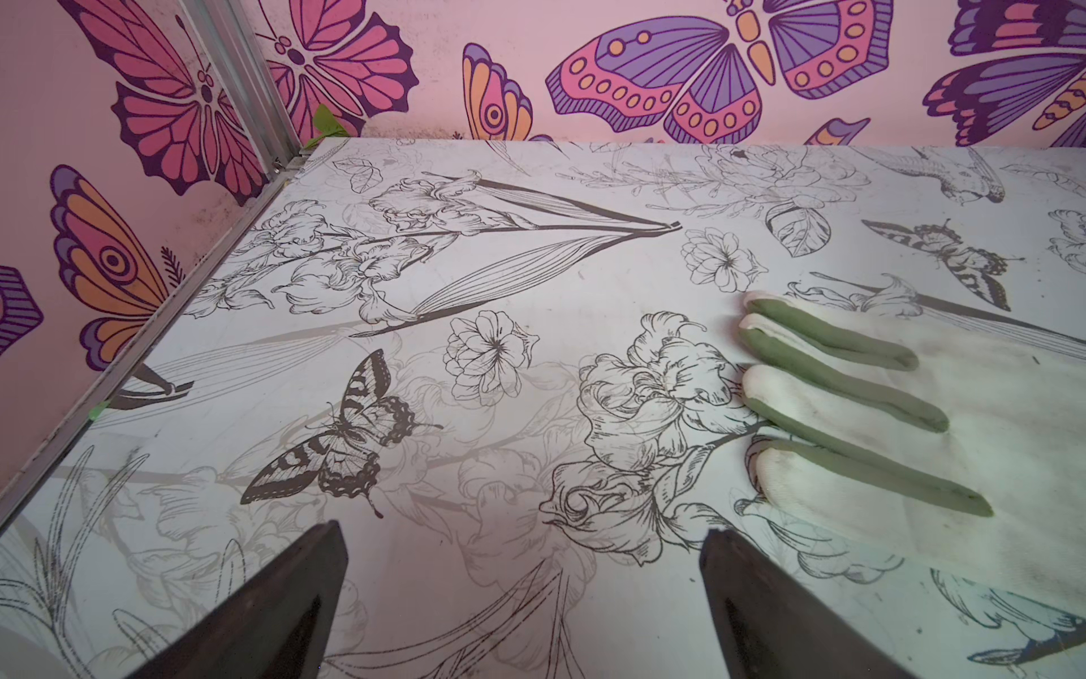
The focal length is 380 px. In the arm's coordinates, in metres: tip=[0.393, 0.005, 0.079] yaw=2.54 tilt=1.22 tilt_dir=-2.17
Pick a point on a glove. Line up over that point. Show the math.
Glove: pixel (940, 418)
Going straight down, the gripper lands at: (529, 605)
Offset right in the image ~ 0.193 m
Offset up in the image ~ 0.065 m
Image right, in the arm's axes = (cos(yaw), sin(yaw)) = (cos(2.54), sin(2.54)) = (-0.824, 0.566)
Image up, in the arm's axes = (-sin(yaw), cos(yaw)) = (-0.566, -0.824)
Move = offset right * image right + offset up * image up = 0.193 * (-0.824, 0.566) + 0.065 * (-0.566, -0.824) = (-0.196, 0.056) m
Goal = tip + move = (0.393, 0.005) + (-0.196, 0.056) = (0.197, 0.061) m
Length of the move = sqrt((-0.196)**2 + 0.056**2) = 0.204 m
Lined up to begin with (within 0.02 m)? 0.204 >= 0.02, so no
